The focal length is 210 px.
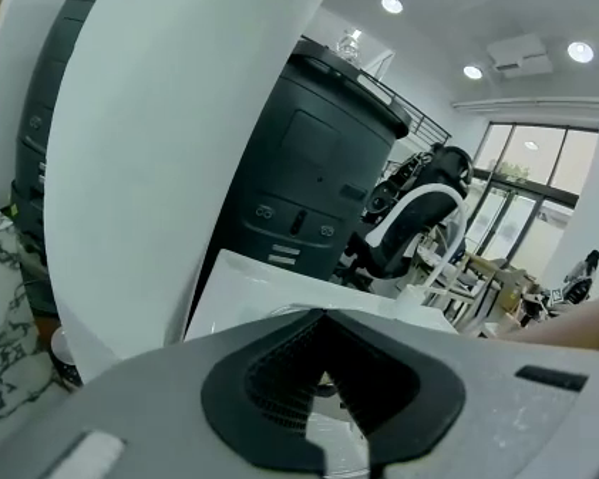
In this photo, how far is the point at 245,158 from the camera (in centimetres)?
56.8

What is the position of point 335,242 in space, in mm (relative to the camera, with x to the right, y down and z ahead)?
(133, 12, 798)

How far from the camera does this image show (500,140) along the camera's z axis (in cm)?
379.8

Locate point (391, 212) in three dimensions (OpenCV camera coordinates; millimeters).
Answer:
(178, -50, 386)

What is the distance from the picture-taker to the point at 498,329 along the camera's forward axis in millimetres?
700

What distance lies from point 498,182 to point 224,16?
626.8 cm

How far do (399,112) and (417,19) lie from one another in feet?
18.93

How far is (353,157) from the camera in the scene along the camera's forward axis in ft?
2.10

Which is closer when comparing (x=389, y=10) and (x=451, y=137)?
(x=389, y=10)

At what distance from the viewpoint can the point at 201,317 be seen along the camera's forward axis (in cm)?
30.8

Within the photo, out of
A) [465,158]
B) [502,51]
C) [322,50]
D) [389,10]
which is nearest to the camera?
[322,50]

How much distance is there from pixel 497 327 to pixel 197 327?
1.13 m

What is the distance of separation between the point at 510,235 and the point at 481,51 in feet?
14.39

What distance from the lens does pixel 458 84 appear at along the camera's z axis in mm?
3983

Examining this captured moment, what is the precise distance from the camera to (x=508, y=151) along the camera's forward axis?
3.59 m

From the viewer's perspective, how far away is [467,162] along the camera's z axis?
34.81 inches

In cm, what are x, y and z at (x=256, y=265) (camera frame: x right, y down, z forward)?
(-9.3, 5.7, 47.2)

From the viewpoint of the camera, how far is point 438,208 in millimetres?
1015

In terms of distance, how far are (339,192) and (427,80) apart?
6264mm

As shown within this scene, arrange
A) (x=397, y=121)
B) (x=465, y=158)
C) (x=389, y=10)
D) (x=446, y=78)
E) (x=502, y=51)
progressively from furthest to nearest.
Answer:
(x=446, y=78) > (x=389, y=10) > (x=502, y=51) > (x=465, y=158) > (x=397, y=121)

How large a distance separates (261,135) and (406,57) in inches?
241.26

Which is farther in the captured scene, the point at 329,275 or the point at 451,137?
the point at 451,137

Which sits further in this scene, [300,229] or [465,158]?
[465,158]
